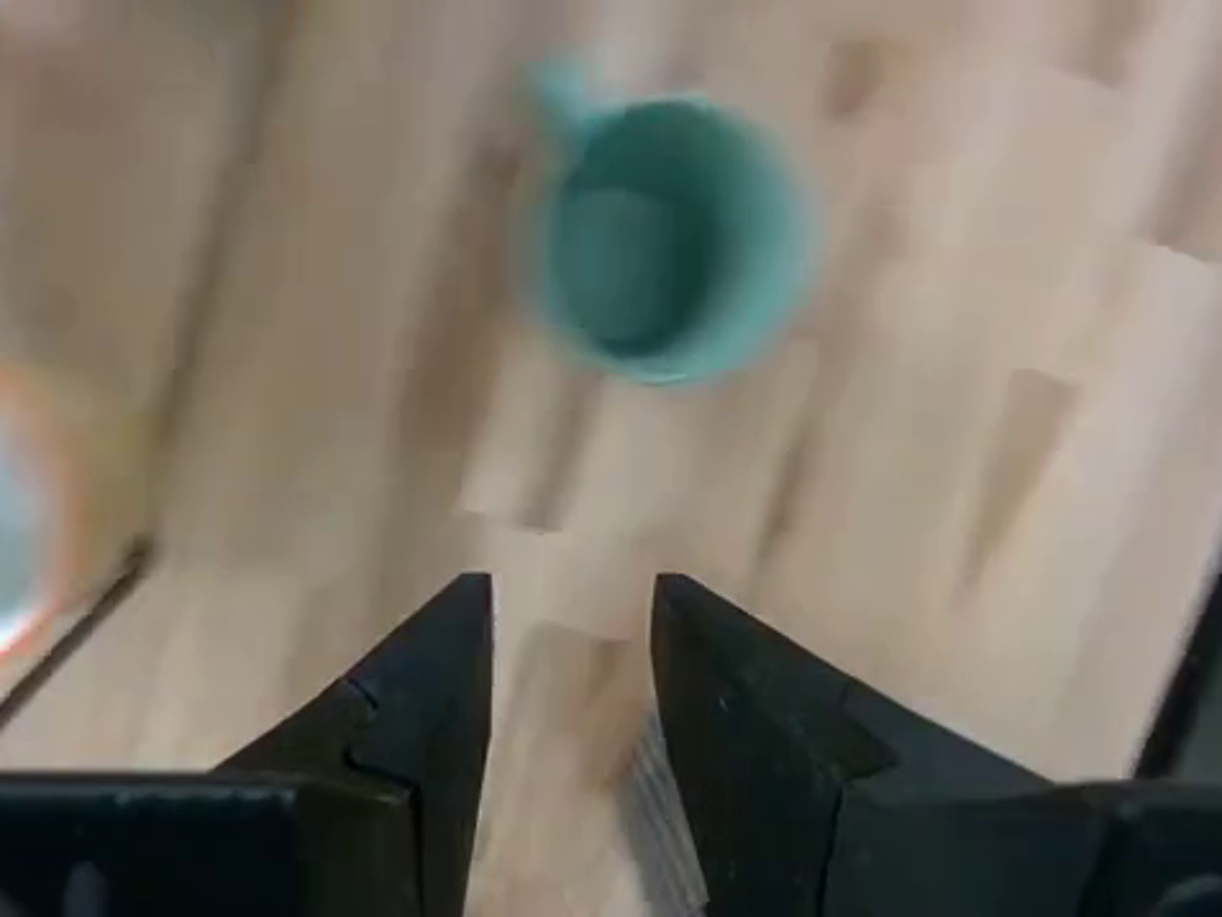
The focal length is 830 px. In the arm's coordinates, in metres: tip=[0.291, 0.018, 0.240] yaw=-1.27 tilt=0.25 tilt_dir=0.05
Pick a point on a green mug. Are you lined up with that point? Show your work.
Green mug: at (667, 252)
Where the gripper would land: (497, 449)
Offset right in the picture ≈ 0.072 m
Offset up in the picture ≈ 0.083 m
Picture right, in the arm's axes = (cos(yaw), sin(yaw)) = (cos(-1.27), sin(-1.27)) = (0.296, -0.955)
Picture up, in the arm's axes = (-sin(yaw), cos(yaw)) = (0.955, 0.296)
Move = offset right × picture right + offset up × picture up = 0.072 × (0.296, -0.955) + 0.083 × (0.955, 0.296) = (0.101, -0.044) m
Target = tip + move = (0.291, 0.018) + (0.101, -0.044) = (0.392, -0.026) m
Length of the move = √(0.101² + (-0.044)²) = 0.110 m
Lined up (within 0.02 m)? 0.110 ≥ 0.02, so no
